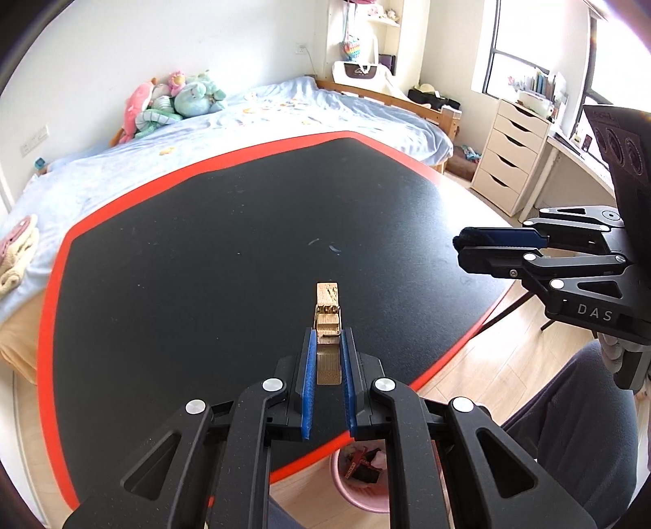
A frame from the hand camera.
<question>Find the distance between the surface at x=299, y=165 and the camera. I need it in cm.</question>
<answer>The camera is 40.9 centimetres from the surface at x=299, y=165.</answer>
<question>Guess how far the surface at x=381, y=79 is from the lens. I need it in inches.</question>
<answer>Depth: 53.8 inches.</answer>
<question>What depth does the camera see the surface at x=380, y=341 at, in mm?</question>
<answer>Around 206 millimetres.</answer>
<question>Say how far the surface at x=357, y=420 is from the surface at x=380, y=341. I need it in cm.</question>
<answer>14.5 centimetres or so.</answer>
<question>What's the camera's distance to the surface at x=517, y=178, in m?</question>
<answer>Roughly 1.073 metres from the viewpoint.</answer>
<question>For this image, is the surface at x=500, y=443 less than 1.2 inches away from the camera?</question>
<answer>no</answer>
